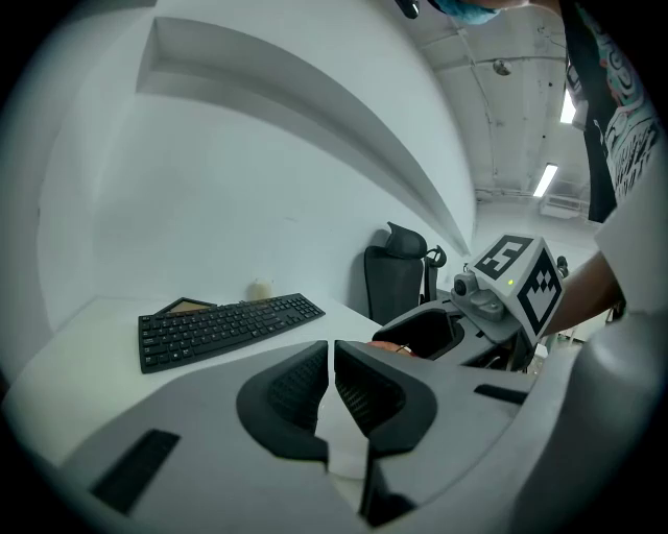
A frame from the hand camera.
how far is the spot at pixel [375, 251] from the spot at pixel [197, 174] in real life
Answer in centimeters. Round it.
74
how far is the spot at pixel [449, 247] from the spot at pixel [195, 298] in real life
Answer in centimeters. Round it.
281
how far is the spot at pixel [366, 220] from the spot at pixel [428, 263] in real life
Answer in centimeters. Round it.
64
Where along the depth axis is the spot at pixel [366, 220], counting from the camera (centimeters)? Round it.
76
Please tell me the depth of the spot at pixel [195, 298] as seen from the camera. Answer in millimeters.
362
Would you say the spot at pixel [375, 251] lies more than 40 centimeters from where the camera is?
yes
